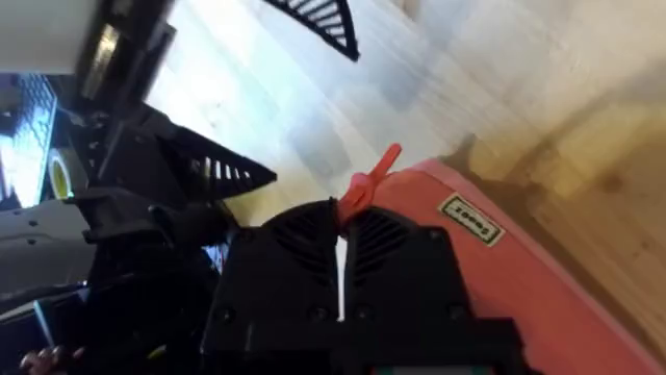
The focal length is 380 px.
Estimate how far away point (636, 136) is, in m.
0.208
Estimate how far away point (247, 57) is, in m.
0.387
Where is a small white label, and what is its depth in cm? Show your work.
Location: (467, 218)
Endpoints: (446, 200), (499, 240)
Apparent span = sqrt((499 - 446)**2 + (240 - 200)**2) = 66 px
Real span ~ 3.9 cm
Distance = focal length * real span / apparent span = 380 * 3.9 / 66 = 22.5 cm
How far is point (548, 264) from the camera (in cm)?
22.8
